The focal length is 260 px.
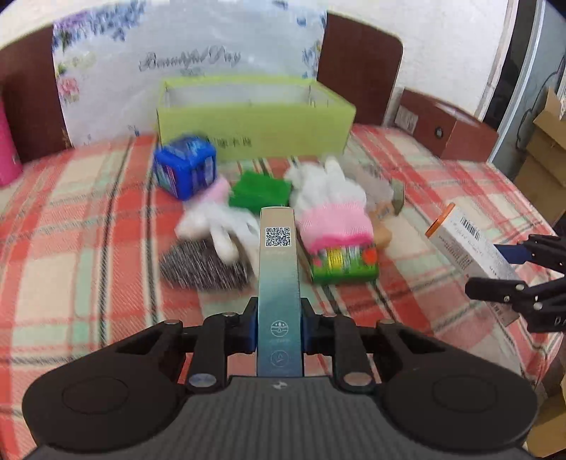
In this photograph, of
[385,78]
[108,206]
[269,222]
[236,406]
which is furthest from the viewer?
[385,78]

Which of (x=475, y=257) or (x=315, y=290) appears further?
(x=315, y=290)

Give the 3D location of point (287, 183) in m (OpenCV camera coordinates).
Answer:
(0.010, -0.067, 0.308)

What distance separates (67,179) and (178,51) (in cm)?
26.8

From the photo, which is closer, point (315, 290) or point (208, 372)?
point (208, 372)

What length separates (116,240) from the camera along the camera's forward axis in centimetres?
24.0

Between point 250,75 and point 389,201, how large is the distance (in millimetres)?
326

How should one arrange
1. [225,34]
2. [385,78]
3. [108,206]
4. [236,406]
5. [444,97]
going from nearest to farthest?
[236,406] → [108,206] → [225,34] → [385,78] → [444,97]

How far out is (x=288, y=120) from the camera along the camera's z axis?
33.2cm

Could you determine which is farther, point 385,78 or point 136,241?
point 385,78

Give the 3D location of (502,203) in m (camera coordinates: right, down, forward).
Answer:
(0.535, -0.087, 0.455)

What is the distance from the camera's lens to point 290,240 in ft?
0.482

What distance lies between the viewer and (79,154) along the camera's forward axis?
0.339 m

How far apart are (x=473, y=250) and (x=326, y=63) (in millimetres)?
442

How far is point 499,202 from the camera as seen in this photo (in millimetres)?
451

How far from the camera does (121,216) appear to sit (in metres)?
0.263

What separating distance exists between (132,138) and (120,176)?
0.123 metres

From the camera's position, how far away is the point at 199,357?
2.77 inches

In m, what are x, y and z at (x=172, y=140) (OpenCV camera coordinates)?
(-0.136, -0.125, 0.297)

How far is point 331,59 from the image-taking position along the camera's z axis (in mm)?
425

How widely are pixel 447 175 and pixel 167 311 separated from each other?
0.556 metres

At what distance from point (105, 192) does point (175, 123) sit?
12.7cm

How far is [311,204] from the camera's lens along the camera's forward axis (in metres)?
0.275
